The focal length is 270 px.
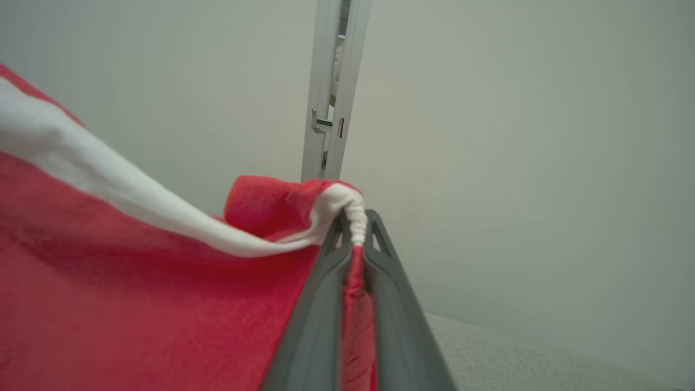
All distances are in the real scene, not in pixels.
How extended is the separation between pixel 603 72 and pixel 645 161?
0.546 feet

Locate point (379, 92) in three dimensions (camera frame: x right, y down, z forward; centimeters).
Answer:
(5.5, -17.3, 46.0)

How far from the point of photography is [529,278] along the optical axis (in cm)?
52.6

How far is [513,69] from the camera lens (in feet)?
1.344

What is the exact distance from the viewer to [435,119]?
0.457 meters

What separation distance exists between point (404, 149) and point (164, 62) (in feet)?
1.617

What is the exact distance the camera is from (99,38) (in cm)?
51.8

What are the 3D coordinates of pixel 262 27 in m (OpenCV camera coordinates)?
(-0.146, -0.285, 0.459)

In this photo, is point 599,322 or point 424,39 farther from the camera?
point 599,322

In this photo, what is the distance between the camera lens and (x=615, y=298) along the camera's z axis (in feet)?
1.657

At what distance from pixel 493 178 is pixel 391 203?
0.609 ft

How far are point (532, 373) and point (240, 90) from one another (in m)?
0.588

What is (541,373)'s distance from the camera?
0.249 meters

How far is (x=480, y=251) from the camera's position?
527 mm

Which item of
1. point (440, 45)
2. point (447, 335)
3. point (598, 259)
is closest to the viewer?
point (447, 335)

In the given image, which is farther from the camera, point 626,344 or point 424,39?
point 626,344

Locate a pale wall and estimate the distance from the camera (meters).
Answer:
[516,136], 0.441 meters

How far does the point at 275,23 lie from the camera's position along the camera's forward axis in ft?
1.487
